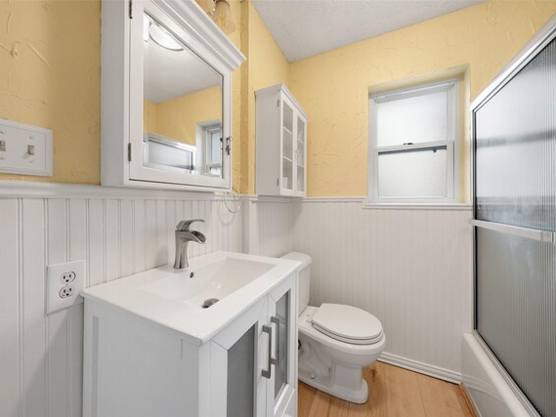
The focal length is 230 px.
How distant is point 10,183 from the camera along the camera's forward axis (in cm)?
48

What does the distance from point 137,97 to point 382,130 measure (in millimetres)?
1780

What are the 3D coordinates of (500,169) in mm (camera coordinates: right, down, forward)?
(1042, -184, 1114)

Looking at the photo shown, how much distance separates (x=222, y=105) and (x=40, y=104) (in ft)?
2.06

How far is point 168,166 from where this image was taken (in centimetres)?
78

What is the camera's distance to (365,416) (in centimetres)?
121

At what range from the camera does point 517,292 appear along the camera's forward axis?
3.27ft

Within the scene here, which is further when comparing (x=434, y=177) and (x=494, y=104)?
(x=434, y=177)

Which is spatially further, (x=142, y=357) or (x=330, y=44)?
(x=330, y=44)

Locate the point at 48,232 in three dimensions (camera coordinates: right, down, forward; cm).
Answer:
(-58, 6, 54)

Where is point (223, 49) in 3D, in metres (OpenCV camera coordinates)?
(-0.24, -0.68, 0.95)

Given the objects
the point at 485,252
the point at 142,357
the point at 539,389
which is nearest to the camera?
the point at 142,357

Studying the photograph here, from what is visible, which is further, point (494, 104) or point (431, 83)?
point (431, 83)

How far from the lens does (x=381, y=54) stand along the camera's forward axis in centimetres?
169

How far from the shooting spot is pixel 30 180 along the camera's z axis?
0.52m

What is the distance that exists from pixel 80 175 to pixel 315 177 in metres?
1.54

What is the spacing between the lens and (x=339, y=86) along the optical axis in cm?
180

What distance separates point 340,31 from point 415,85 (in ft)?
2.24

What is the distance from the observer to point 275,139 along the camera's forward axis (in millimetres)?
1353

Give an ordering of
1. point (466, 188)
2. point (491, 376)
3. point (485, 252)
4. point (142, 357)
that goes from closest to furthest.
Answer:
point (142, 357)
point (491, 376)
point (485, 252)
point (466, 188)

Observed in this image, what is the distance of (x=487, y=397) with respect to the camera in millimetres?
1117

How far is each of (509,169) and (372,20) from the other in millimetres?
1284

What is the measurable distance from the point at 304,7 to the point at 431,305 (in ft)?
6.85
